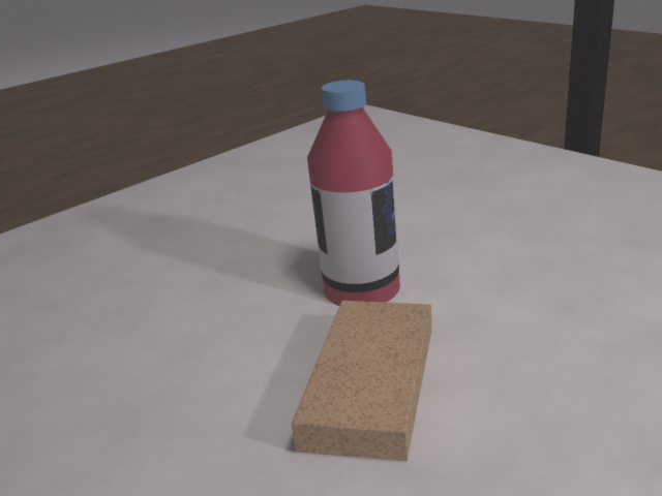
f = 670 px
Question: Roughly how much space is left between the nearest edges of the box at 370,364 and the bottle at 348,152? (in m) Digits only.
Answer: 0.023

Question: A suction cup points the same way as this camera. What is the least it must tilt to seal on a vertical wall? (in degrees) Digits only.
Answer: 29

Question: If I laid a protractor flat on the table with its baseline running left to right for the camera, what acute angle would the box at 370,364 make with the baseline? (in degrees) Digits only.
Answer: 76

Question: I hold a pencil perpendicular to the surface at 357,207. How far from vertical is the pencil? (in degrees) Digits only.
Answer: 90

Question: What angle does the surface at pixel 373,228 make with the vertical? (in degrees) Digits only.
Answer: 0

